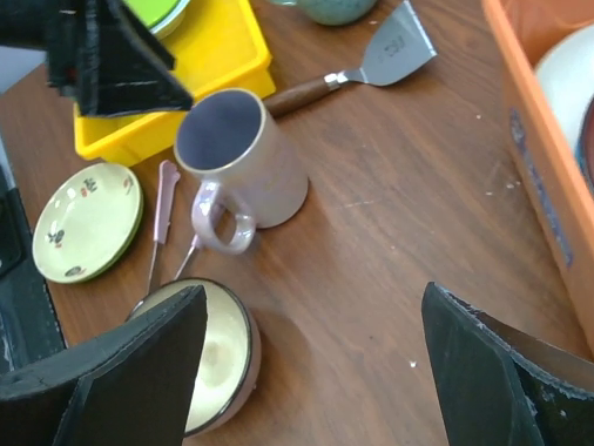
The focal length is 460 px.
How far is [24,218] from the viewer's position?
0.614m

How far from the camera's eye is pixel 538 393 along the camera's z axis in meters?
0.069

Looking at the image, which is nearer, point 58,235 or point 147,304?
point 147,304

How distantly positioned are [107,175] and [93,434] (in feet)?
1.765

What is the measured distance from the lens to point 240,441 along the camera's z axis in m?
0.388

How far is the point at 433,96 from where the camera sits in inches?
18.59

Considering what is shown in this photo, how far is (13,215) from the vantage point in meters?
0.615

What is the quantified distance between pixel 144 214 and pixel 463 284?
1.174 ft

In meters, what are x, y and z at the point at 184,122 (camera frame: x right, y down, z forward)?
(-0.099, -0.088, 0.416)

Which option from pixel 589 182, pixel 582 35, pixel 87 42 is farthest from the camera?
pixel 582 35

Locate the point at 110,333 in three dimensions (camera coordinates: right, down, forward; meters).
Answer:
(-0.041, 0.024, 0.102)

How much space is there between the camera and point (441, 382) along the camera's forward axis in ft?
0.399

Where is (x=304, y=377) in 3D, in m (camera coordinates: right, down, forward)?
(0.007, 0.133, 0.393)

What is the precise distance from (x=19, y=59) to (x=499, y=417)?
90.7cm

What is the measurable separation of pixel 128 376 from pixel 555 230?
29.9cm

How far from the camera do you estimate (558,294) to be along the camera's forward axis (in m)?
0.351

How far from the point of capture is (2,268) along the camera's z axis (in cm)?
57.3

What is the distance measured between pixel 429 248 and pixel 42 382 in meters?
0.367

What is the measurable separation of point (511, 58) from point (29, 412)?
0.287 m

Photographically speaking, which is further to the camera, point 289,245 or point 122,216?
point 122,216

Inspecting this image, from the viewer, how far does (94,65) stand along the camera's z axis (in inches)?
12.04

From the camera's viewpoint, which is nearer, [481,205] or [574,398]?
[574,398]

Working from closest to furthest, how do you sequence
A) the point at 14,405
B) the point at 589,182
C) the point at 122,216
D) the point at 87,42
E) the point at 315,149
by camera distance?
the point at 14,405 < the point at 589,182 < the point at 87,42 < the point at 315,149 < the point at 122,216
